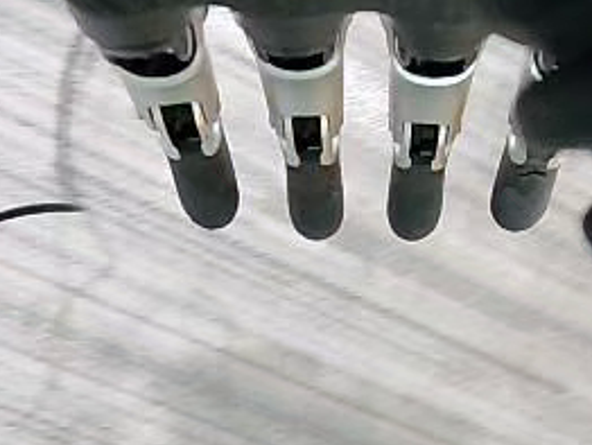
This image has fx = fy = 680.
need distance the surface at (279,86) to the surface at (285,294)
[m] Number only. 0.456
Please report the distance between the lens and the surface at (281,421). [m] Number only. 0.562
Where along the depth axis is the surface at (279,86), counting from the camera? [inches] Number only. 6.1
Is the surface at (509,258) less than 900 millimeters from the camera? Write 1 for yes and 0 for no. 1
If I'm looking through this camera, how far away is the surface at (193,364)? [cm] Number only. 56.5
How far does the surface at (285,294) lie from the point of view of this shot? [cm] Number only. 60.2
